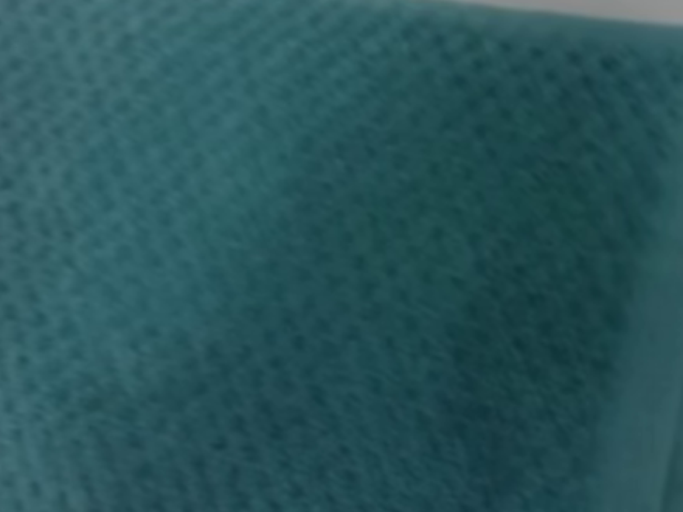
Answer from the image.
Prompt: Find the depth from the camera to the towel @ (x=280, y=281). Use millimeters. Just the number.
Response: 254

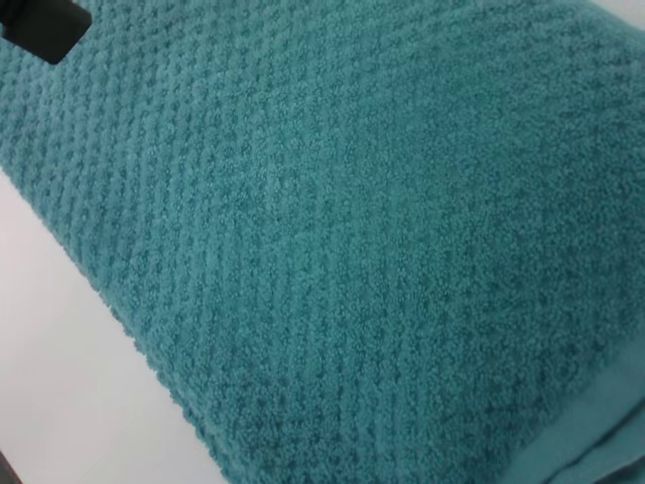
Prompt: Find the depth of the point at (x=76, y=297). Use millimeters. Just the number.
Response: 246

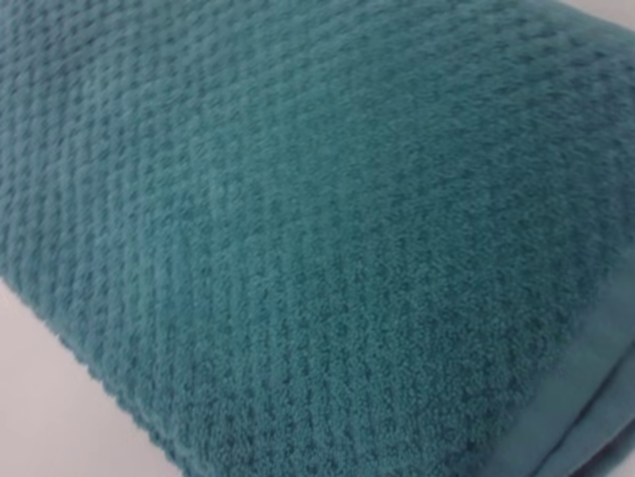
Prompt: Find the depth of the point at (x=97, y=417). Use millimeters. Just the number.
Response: 236

